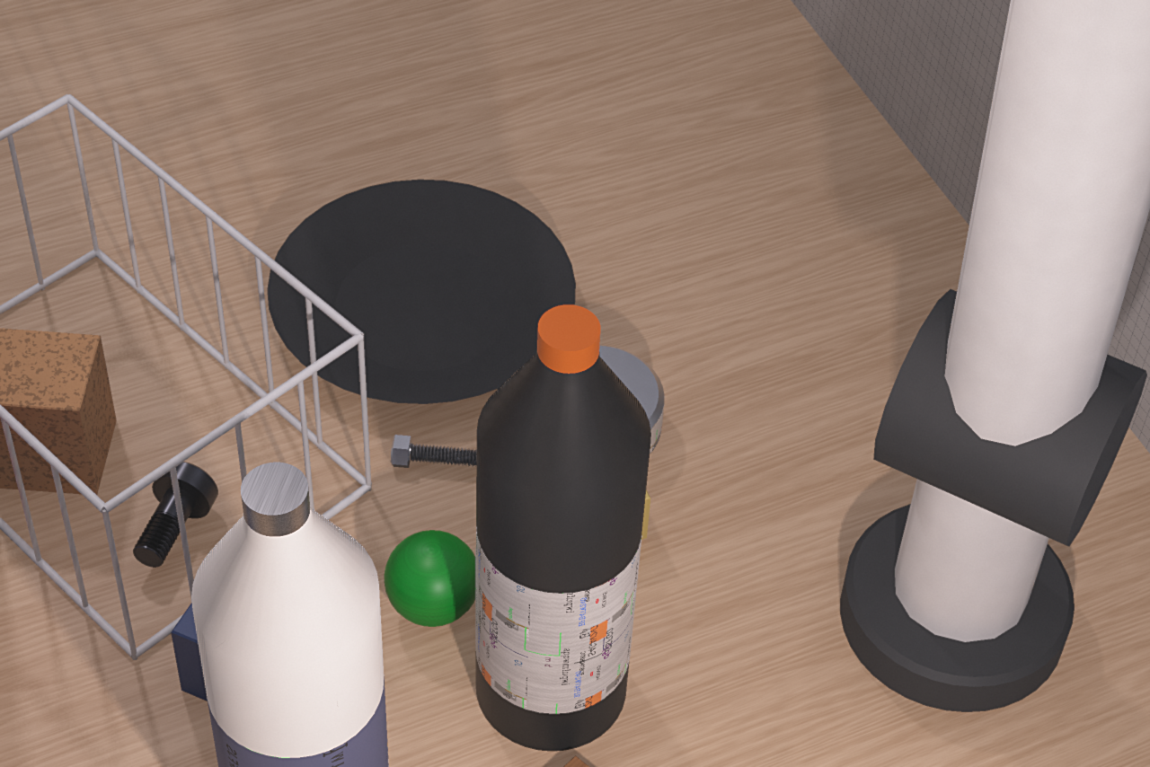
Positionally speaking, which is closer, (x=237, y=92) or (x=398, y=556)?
(x=398, y=556)

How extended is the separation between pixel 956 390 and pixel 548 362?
22.3cm

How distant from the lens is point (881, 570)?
1308 millimetres

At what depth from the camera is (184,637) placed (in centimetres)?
122.9

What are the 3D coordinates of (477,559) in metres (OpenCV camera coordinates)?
(-0.052, 0.094, 1.179)

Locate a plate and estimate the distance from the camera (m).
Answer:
[421,288], 1.486 m

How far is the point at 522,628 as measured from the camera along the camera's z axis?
1174mm

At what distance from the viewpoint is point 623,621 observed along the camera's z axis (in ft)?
3.920

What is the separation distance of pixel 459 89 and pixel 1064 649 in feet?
2.010

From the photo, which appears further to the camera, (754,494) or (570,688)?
(754,494)

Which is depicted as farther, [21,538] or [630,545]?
[21,538]

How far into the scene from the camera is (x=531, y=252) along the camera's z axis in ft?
4.911

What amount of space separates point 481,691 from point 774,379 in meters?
0.318

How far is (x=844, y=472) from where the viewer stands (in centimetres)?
140.1

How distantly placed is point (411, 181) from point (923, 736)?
1.732ft

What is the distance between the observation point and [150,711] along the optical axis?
4.159 ft

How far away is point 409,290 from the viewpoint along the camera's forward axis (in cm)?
148.5

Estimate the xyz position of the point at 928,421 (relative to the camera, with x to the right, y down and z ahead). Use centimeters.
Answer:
(18.4, 2.0, 115.1)

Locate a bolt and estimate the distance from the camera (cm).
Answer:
(164, 515), 132.5 cm
